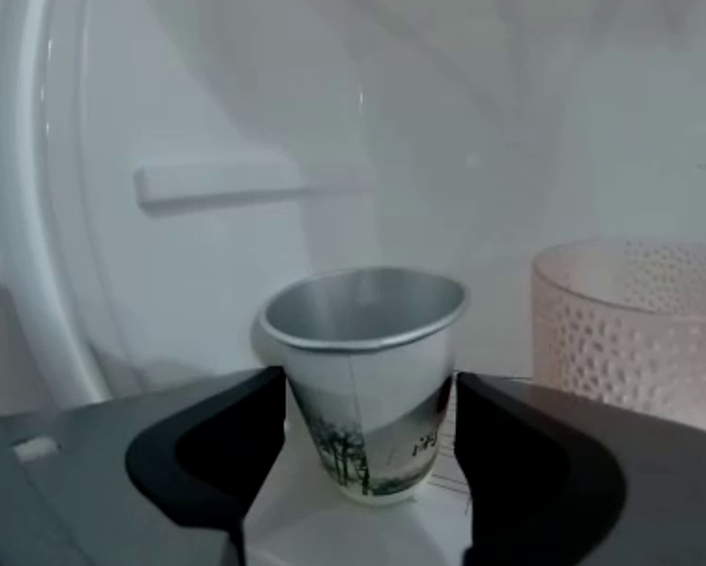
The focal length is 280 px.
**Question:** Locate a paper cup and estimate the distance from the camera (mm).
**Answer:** <363, 395>, 72mm

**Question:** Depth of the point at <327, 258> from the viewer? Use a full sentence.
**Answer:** The depth of the point at <327, 258> is 156mm.

